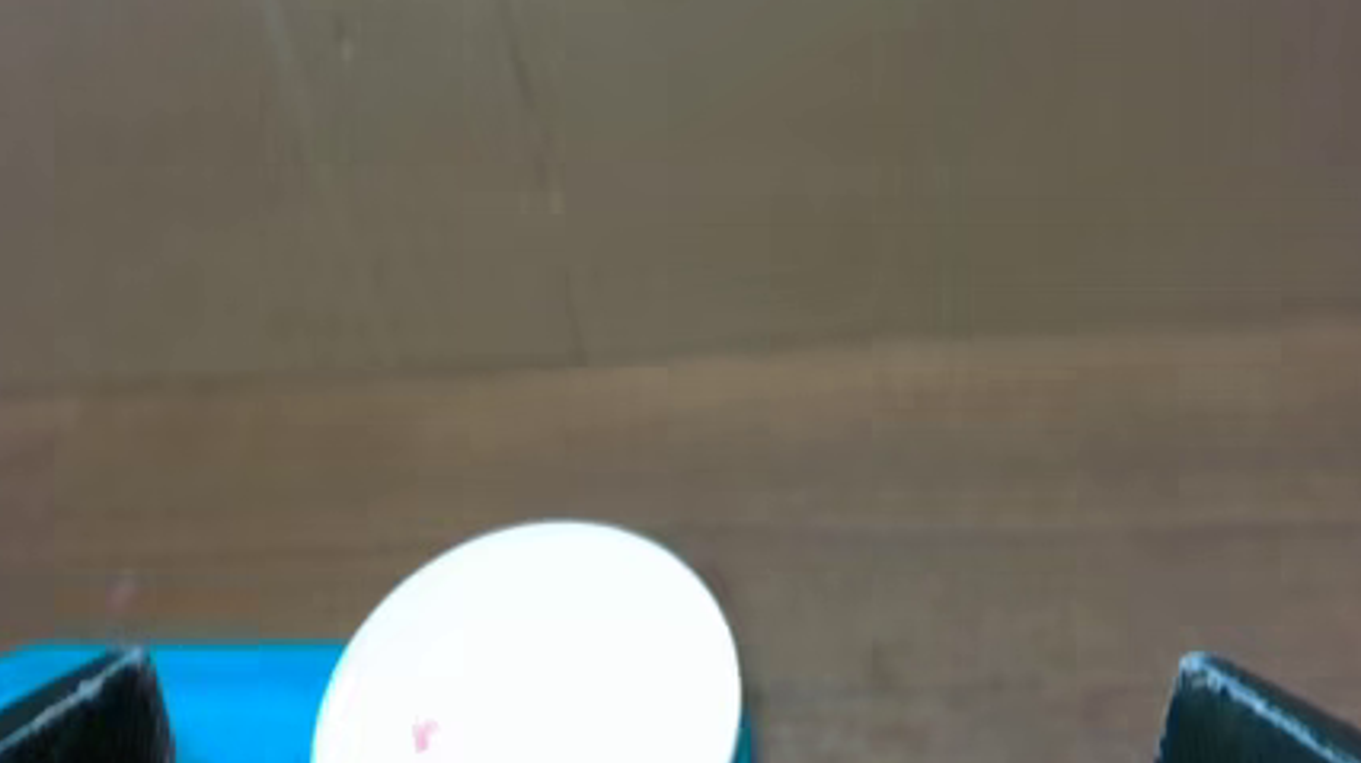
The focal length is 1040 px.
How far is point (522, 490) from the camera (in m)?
0.60
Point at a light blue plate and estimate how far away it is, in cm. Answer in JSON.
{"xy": [244, 687], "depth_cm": 50.9}
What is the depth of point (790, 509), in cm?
55.4
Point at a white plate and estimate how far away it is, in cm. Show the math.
Location: (528, 710)
Edge pixels: (321, 715), (739, 715)
Size in pixels = 739 − 321 = 418 px
Physical size ≈ 18.4 cm
Depth = focal length × physical size ÷ size in pixels = 1040 × 18.4 ÷ 418 = 45.8 cm
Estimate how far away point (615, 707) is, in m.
0.46
